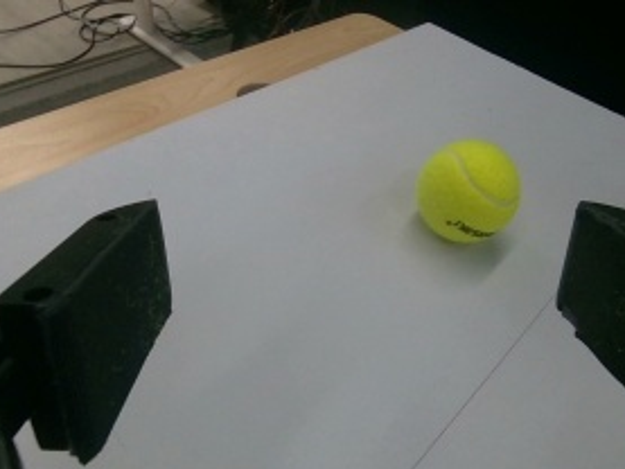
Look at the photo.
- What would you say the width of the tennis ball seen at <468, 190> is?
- Somewhere near 6.3 centimeters.
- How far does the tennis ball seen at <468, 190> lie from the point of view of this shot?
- Depth: 29.1 centimeters.
